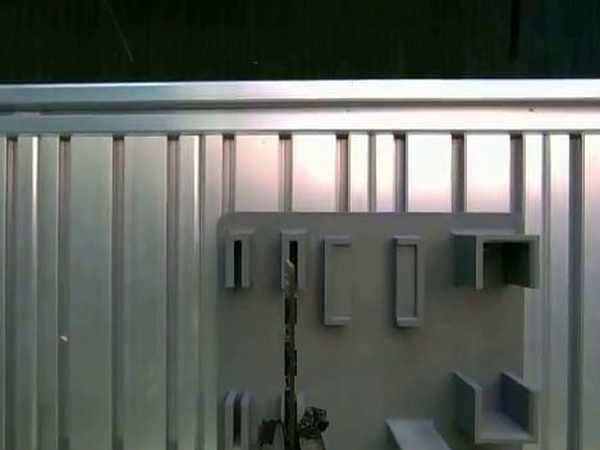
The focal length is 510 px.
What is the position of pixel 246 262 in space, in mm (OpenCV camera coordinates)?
(-35, 24, 324)

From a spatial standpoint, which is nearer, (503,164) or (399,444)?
(399,444)

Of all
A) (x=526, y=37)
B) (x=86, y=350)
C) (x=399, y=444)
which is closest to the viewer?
(x=399, y=444)

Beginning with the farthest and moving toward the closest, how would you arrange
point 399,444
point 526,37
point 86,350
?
point 526,37, point 86,350, point 399,444

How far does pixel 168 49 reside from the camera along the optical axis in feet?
3.789

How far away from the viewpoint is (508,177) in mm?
361

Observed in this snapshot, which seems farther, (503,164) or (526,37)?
(526,37)

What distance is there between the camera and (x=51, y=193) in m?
0.349

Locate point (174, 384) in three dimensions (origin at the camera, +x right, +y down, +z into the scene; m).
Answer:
(-0.088, 0.112, 0.350)

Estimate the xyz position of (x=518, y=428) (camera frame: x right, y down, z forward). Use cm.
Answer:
(13.4, 12.5, 32.0)

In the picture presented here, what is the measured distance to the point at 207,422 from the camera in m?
0.350

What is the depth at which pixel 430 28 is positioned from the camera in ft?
3.888

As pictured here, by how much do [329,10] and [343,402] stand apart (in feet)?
3.387

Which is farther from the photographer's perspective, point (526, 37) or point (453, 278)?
point (526, 37)

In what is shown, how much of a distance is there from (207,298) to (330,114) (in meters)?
0.154

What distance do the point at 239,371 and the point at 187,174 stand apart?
0.141 metres

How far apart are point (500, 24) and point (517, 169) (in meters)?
0.977

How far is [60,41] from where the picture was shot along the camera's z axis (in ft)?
3.751

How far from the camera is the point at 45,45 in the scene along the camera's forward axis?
44.94 inches

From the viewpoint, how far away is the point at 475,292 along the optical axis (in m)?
0.351

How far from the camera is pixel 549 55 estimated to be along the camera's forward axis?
1.194 meters

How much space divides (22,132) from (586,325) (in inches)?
16.44
